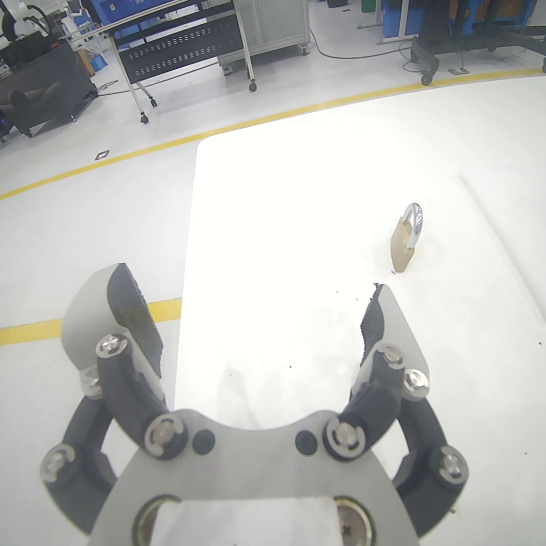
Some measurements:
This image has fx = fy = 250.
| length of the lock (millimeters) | 68 |
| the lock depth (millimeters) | 227 |
